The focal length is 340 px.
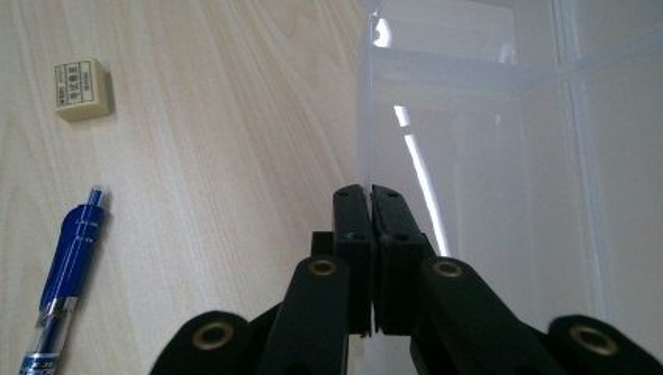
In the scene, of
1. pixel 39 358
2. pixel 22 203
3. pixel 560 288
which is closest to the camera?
pixel 39 358

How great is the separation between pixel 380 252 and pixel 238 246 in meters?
0.116

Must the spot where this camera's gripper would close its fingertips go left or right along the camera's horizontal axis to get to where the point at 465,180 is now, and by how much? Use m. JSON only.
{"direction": "right", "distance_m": 0.072}

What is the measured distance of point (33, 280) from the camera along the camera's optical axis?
16.0 centimetres

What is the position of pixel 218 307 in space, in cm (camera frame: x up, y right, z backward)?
(-5.8, -5.5, -16.5)

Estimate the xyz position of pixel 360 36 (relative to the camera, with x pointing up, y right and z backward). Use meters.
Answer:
(0.104, 0.020, -0.235)

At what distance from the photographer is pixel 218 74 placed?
0.211m

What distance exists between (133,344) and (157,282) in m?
0.029

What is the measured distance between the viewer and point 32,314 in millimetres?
155

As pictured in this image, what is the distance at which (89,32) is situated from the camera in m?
0.212

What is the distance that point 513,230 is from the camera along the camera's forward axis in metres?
0.201

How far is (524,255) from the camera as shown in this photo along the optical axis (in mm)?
197

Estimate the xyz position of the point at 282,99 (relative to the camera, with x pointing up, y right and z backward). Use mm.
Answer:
(54, -30, -210)

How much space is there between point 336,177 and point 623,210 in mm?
176

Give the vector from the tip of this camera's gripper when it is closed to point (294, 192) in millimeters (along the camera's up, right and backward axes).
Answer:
(3, -29, -77)

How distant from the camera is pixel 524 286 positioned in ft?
0.627

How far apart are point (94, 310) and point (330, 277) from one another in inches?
5.86

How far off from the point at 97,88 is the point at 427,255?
0.199 metres

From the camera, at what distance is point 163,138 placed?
0.632ft

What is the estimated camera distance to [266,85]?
213 millimetres

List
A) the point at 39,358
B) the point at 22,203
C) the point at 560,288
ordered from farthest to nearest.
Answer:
the point at 560,288 → the point at 22,203 → the point at 39,358

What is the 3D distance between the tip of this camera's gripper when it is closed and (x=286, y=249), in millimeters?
77

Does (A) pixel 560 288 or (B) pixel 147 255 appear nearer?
(B) pixel 147 255

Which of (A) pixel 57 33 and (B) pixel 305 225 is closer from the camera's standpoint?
(B) pixel 305 225

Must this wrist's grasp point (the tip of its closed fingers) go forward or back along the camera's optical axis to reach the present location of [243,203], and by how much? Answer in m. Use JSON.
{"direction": "forward", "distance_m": 0.072}

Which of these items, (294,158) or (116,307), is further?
(294,158)

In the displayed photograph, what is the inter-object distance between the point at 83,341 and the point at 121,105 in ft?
0.414
